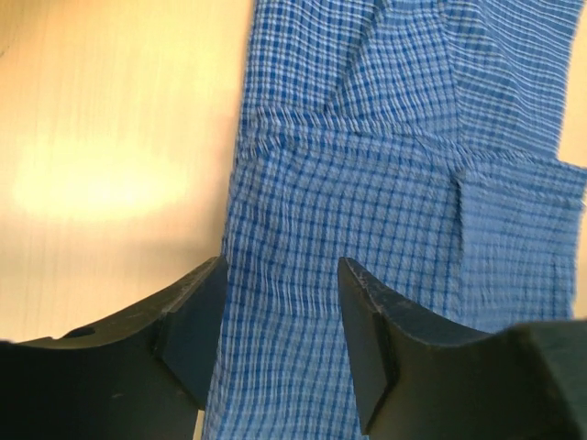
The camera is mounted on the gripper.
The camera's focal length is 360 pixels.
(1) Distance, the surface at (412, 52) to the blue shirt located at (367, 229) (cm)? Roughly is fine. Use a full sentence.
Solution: The surface at (412, 52) and the blue shirt located at (367, 229) sit about 12 cm from each other.
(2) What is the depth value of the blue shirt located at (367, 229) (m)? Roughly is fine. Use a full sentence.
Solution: From where the picture was taken, the blue shirt located at (367, 229) is about 0.22 m away.
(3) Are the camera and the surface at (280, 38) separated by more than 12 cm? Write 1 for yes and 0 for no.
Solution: 1
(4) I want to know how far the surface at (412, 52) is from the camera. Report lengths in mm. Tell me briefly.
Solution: The depth of the surface at (412, 52) is 228 mm.
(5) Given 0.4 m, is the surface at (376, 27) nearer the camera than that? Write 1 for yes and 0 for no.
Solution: 1
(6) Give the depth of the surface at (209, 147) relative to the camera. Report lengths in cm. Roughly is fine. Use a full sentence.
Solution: The surface at (209, 147) lies at roughly 21 cm from the camera.
